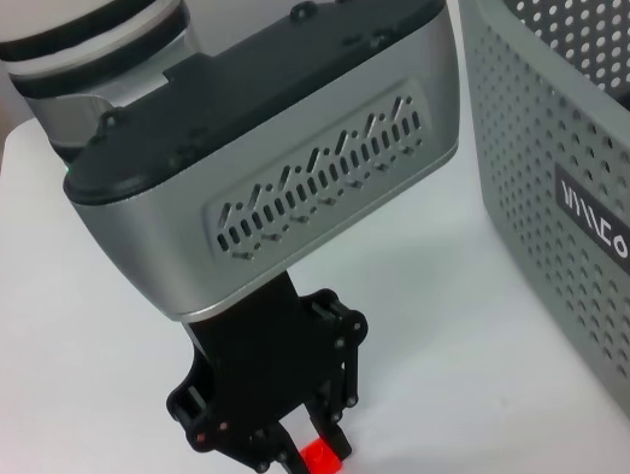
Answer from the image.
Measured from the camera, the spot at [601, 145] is 0.25m away.
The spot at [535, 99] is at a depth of 0.30m.
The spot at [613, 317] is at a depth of 0.29m.
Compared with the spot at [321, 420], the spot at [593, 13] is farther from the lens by 0.11m.
